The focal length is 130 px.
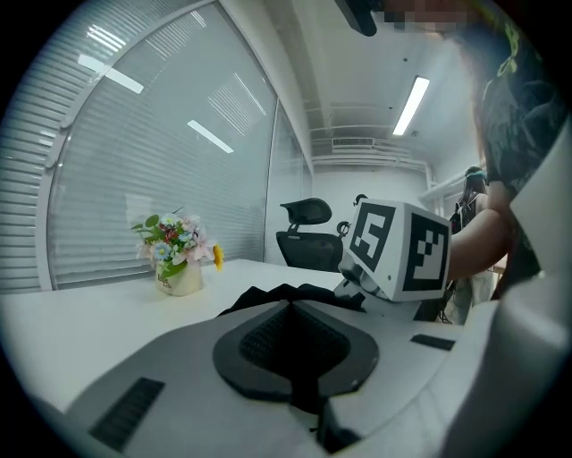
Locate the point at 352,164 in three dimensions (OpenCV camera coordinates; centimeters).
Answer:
(152.6, -157.6, 281.2)

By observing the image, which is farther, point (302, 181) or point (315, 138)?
point (315, 138)

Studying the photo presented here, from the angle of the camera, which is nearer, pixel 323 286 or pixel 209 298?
pixel 209 298

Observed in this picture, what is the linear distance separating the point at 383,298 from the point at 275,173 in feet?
4.144

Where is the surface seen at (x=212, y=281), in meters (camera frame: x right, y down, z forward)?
(-0.235, 0.158, 0.374)

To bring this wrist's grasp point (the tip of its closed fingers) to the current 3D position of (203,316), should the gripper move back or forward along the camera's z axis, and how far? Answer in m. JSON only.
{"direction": "forward", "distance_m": 0.092}

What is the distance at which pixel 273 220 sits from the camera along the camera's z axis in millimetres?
1196

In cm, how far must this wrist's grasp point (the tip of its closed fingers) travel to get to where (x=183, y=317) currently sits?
23.3

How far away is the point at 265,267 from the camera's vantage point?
2.088 feet

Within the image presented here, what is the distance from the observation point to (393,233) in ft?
0.242

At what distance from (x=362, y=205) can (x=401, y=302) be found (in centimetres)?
9.4

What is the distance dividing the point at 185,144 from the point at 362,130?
330.4 centimetres

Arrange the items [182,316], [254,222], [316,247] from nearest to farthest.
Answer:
[182,316] → [316,247] → [254,222]

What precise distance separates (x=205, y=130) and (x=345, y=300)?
2.511 feet

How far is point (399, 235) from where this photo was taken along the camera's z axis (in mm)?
69

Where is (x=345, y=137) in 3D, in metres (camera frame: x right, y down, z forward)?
(1.275, -2.076, 2.502)

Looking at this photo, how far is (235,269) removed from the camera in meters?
0.531

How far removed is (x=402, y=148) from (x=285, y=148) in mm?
2906

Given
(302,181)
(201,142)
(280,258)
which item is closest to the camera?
(201,142)

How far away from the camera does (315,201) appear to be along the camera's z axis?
2.389 ft

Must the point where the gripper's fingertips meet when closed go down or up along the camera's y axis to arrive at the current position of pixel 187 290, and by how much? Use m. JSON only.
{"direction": "down", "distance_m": 0.087}

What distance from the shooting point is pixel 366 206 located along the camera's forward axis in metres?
0.115

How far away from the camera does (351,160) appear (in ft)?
8.915

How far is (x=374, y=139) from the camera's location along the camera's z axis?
87.20 inches

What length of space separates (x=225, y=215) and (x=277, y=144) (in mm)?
964

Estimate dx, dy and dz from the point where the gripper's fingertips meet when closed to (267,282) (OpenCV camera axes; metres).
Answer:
(-0.075, 0.118, 0.321)
